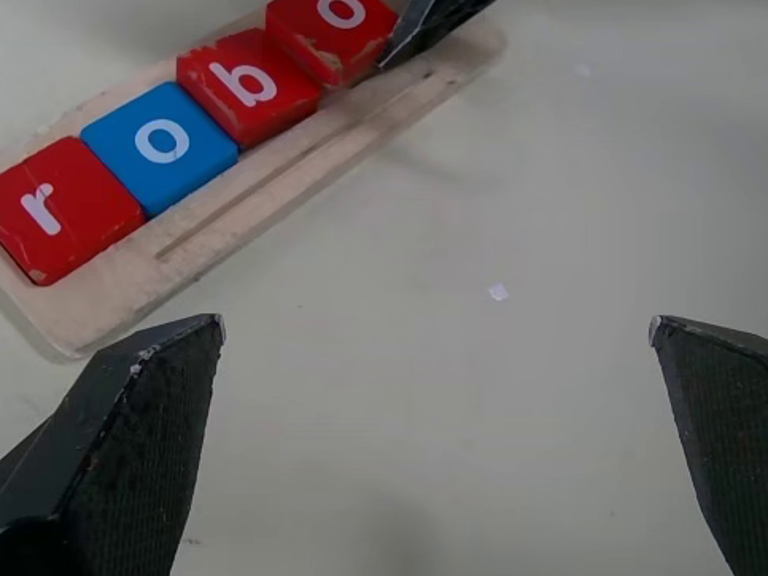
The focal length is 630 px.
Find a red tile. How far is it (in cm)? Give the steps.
Pixel: (58, 209)
Opposite edges: (1, 245), (110, 172)
Size in pixels = √((110 − 1)² + (245 − 172)²) = 131 px
Physical size ≈ 3.2 cm
Distance from the camera = focal length × physical size ÷ size in pixels = 630 × 3.2 ÷ 131 = 15.4 cm
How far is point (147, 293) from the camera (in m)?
0.158
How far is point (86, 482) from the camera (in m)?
0.060
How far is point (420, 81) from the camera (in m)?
0.201
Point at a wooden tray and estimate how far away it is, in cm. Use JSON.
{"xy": [69, 317], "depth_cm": 15.4}
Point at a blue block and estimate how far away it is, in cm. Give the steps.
Pixel: (161, 145)
Opposite edges: (120, 179), (201, 110)
Size in pixels = √((201 − 120)² + (179 − 110)²) = 106 px
Physical size ≈ 3.0 cm
Distance from the camera = focal length × physical size ÷ size in pixels = 630 × 3.0 ÷ 106 = 17.8 cm
